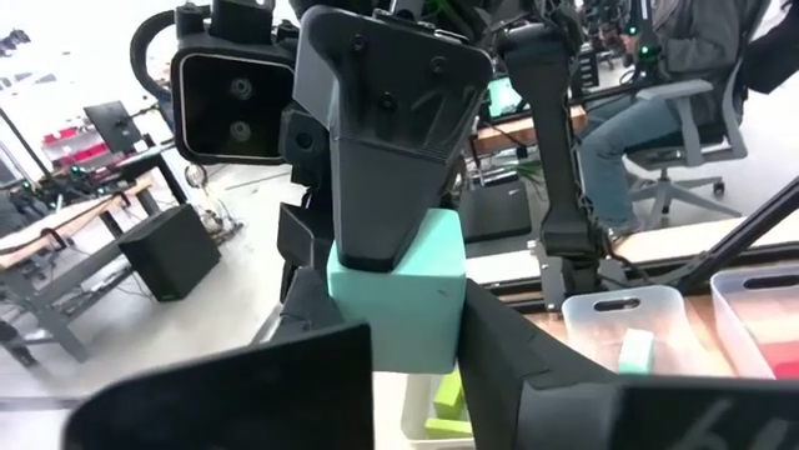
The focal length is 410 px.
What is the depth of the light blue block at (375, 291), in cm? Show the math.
Actual span ≈ 2.9 cm
Endpoints: (328, 291), (463, 291)
Span in the image = 463 - 328 = 135 px
Distance = focal length * actual span / span in the image = 410 * 2.9 / 135 = 8.8 cm
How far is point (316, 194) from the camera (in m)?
0.18
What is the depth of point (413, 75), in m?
0.10
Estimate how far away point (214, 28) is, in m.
0.16
